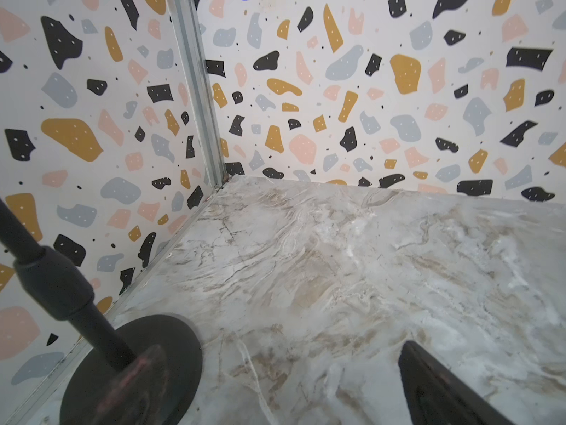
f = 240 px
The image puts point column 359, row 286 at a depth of twenty-nine centimetres.
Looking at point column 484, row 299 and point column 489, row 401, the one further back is point column 484, row 299.
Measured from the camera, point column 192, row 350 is twenty-three centimetres away.
